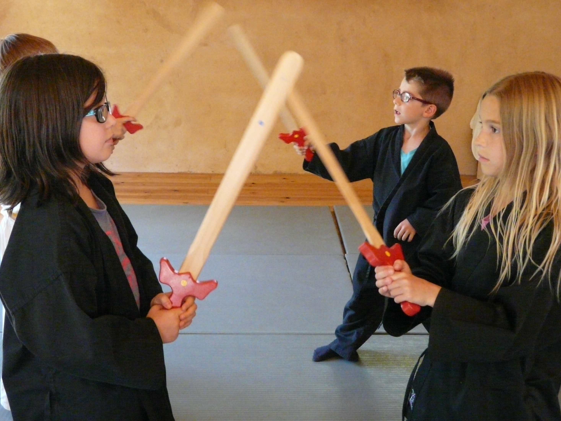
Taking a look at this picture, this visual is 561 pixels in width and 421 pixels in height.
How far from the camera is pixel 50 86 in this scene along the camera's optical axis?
1.14 metres

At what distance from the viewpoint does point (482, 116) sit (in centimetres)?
131

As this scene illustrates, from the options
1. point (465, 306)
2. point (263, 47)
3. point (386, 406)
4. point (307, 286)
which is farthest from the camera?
point (263, 47)

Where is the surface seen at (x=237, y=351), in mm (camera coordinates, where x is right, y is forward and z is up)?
(-188, 2323, -618)

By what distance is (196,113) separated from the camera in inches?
209

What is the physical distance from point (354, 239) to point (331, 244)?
0.61ft

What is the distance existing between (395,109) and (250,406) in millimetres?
1354

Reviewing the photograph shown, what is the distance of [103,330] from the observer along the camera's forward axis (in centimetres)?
109

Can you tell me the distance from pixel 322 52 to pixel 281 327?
3409mm

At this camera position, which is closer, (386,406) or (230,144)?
(386,406)

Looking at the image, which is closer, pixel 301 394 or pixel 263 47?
pixel 301 394

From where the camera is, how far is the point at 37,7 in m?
5.00

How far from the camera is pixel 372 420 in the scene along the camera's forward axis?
1957 mm

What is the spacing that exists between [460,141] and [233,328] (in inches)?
150

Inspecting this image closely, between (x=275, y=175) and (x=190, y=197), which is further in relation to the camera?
(x=275, y=175)

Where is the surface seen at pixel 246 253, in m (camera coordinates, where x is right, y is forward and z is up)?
(-0.22, 3.34, -0.27)

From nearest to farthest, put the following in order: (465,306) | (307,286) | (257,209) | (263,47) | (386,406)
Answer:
(465,306) < (386,406) < (307,286) < (257,209) < (263,47)

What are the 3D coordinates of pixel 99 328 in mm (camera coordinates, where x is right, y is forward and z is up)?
(-373, 1087, -244)

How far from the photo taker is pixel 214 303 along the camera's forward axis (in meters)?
2.71

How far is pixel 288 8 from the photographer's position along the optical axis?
505cm

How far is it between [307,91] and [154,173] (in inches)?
69.4

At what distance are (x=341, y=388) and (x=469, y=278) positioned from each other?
1.01 meters

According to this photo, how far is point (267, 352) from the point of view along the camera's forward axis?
2325mm
